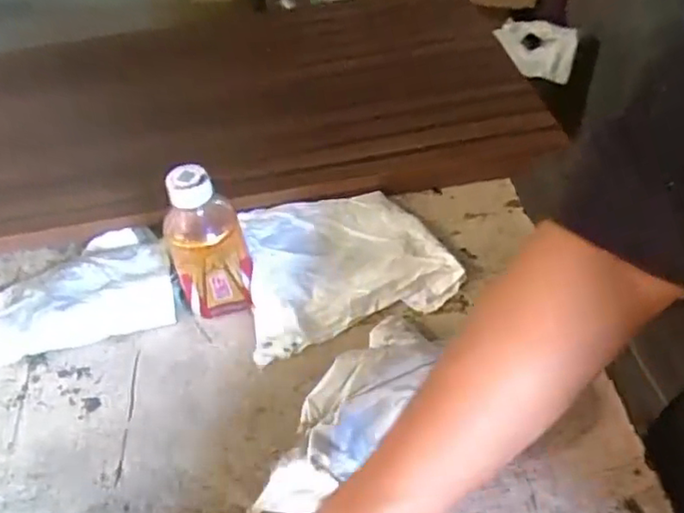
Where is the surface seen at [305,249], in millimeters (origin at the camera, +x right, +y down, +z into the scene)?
(-32, -6, 539)

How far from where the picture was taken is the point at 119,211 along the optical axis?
23.22 inches

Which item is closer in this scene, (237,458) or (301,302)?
(237,458)

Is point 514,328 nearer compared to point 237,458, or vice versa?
point 514,328

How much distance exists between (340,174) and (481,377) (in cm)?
33.7

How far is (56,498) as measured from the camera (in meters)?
0.425

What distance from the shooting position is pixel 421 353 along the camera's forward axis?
1.465ft

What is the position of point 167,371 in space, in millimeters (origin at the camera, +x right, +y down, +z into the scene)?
(-140, 92, 492)

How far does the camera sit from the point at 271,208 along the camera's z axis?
57.9 centimetres

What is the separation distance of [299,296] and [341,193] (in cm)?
13.6

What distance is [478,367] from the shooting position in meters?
0.307

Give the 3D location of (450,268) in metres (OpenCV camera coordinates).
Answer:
(0.093, 0.011, 0.532)

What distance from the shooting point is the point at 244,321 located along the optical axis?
0.517 metres

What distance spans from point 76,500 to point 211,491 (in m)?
0.095

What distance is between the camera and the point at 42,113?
75.1cm

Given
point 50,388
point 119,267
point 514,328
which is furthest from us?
point 119,267

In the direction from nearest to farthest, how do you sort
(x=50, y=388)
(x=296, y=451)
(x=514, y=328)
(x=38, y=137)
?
(x=514, y=328)
(x=296, y=451)
(x=50, y=388)
(x=38, y=137)

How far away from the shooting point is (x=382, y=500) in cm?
29.0

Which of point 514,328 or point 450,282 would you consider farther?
point 450,282

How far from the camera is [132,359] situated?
50.0cm

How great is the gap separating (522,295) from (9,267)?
498mm

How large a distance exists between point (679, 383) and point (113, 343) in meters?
0.532

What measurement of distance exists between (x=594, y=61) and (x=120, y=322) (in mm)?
1854
